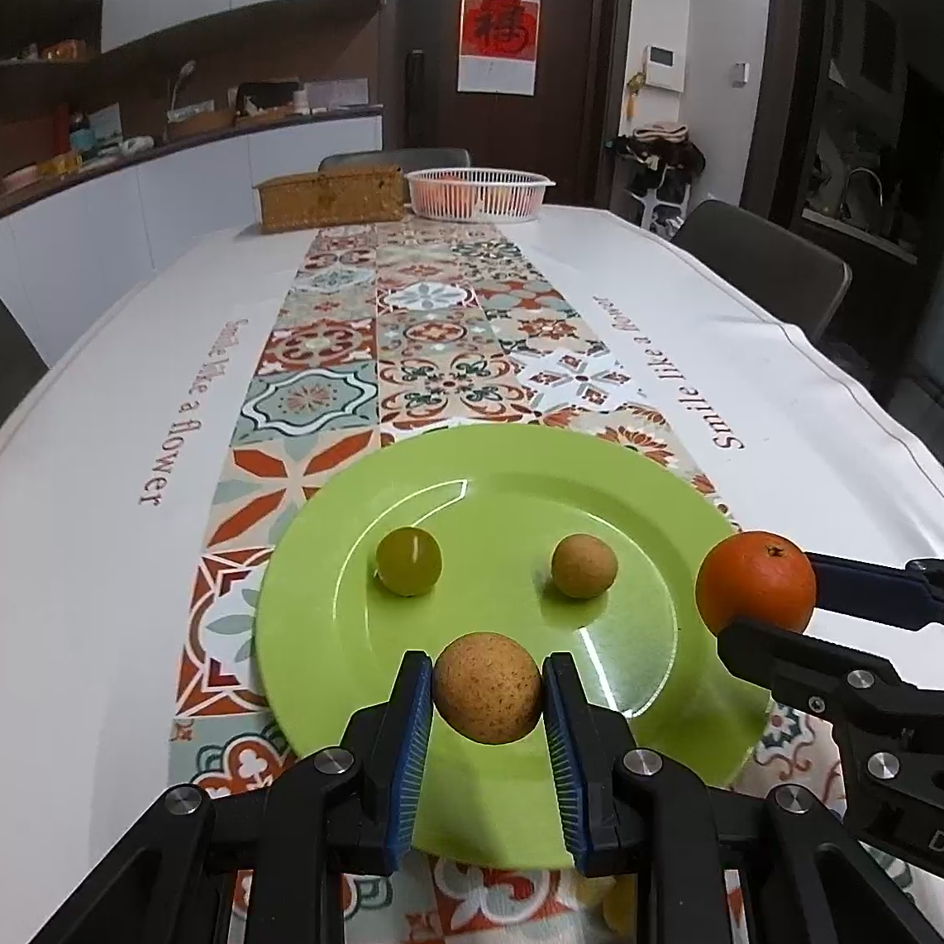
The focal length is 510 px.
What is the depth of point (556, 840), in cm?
13.7
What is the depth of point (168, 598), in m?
0.211
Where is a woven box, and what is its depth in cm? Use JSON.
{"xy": [331, 198], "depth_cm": 69.1}
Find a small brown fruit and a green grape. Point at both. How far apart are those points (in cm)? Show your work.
Small brown fruit: pixel (582, 565), depth ≈ 20.4 cm
Green grape: pixel (409, 561), depth ≈ 20.4 cm
Difference across the image ≈ 7.0 cm
Depth difference = 20.4 - 20.4 = 0.0 cm
Total distance = √(difference across the image² + depth difference²) = √(7.0² + 0.0²) = 7.0 cm
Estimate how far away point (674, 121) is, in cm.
152.8
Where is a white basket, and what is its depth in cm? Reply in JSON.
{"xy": [479, 192], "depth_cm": 70.8}
